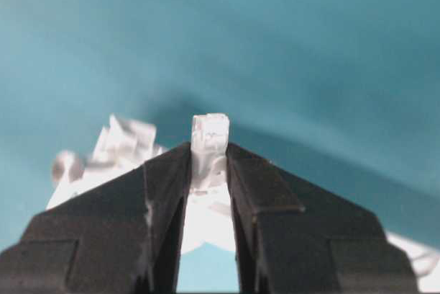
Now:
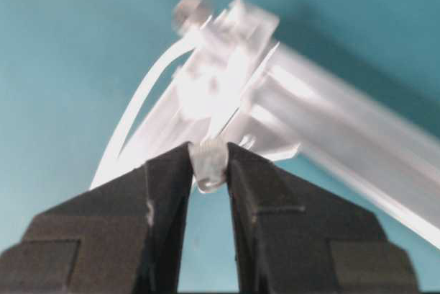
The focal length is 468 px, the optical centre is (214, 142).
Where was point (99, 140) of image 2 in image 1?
hidden
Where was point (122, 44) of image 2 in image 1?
[19, 171]
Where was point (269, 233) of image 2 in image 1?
on the gripper
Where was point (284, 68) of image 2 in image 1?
hidden
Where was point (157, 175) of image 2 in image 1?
on the gripper
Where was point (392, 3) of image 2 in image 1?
[251, 79]
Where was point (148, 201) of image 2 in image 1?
on the gripper
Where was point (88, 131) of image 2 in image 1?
hidden
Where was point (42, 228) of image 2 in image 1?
on the gripper
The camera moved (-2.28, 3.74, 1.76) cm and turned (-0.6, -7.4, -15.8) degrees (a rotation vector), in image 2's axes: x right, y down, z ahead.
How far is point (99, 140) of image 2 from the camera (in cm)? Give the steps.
In image 1: hidden, so can't triangulate
Depth ≈ 22.5 cm
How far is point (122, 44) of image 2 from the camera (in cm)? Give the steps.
In image 1: (19, 171)
Lens distortion: small
With the camera's turn undone = (19, 171) rotated by (0.6, 7.4, 15.8) degrees = (86, 121)
Disparity in y = 121 − 44 = 77 px
Pixels from centre = 121 − 142 = -21 px
Depth = (focal length × move down − pixels from centre × move ahead) ÷ disparity = (468 × 3.74 − (-21) × 1.76) ÷ 77 = (1750.32 − (-36.96)) ÷ 77 = 1787.28 ÷ 77 = 23.2 cm
